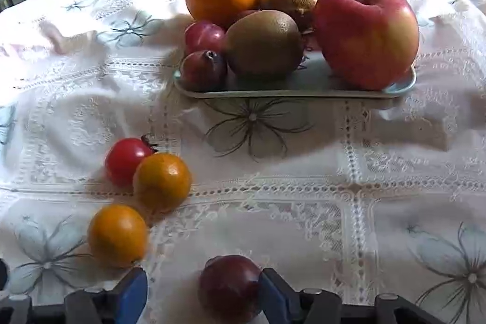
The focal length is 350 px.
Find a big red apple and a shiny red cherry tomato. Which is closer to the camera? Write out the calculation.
Big red apple: pixel (366, 33), depth ~ 17.8 cm
Shiny red cherry tomato: pixel (127, 161), depth ~ 23.7 cm
Compare the depths: 17.8 < 23.7
Closer: big red apple
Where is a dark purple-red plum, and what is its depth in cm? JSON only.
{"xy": [229, 289], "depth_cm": 16.7}
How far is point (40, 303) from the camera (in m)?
0.207
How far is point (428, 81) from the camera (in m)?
0.212
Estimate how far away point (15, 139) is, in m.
0.296
